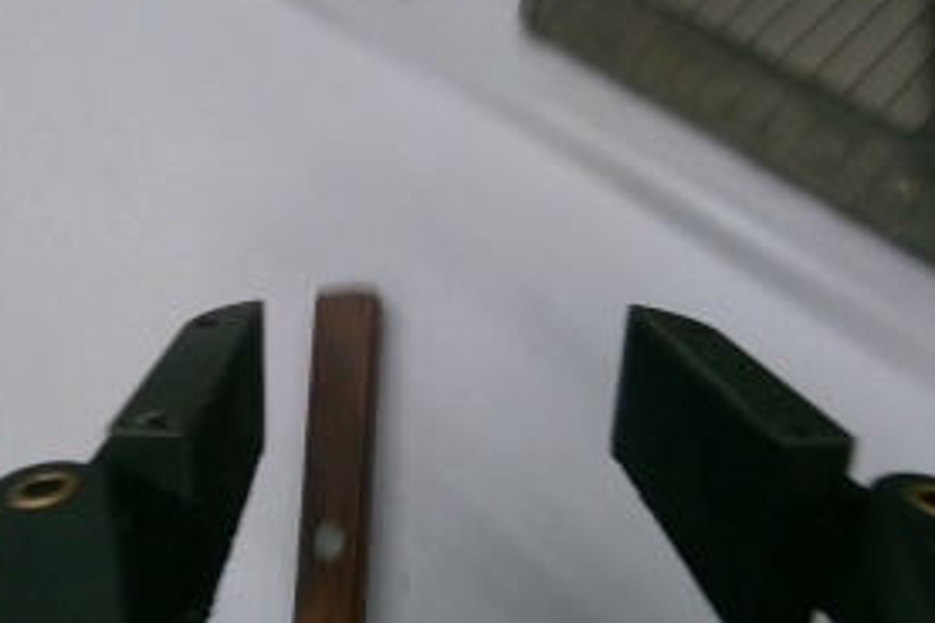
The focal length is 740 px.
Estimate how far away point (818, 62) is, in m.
0.209
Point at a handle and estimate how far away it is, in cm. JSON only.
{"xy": [337, 489], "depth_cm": 15.5}
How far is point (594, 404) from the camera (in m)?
0.167
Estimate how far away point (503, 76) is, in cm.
22.2
